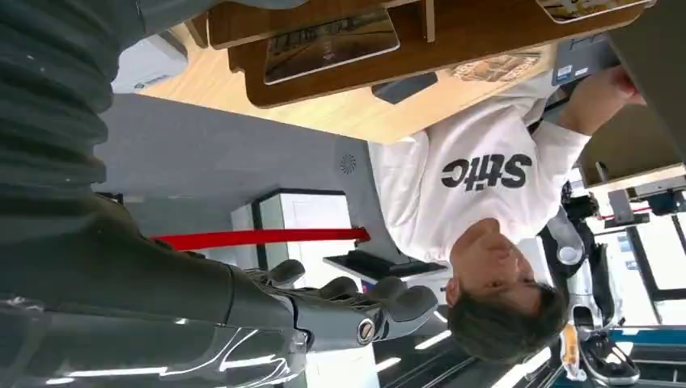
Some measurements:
| depth excess of the tray at 485,31 over the card at 332,44 | 1.0 inches |
| distance between the tray at 485,31 and the surface at 513,134 | 26.4 inches |
| the surface at 484,234 depth | 29.3 inches |
| the surface at 171,40 range from camera | 11.8 inches |
| the surface at 521,193 rearward offset from the surface at 312,40 | 24.5 inches |
| real distance the card at 332,44 to the surface at 556,176 | 31.1 inches |
| the surface at 489,166 depth (from camera) | 30.3 inches |
